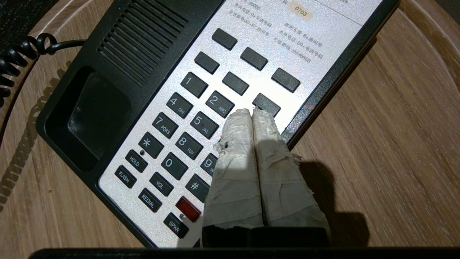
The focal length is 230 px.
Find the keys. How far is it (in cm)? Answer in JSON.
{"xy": [201, 126], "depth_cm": 13.8}
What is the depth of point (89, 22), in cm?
22.1
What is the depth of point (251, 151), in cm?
9.0
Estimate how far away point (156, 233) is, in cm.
14.0
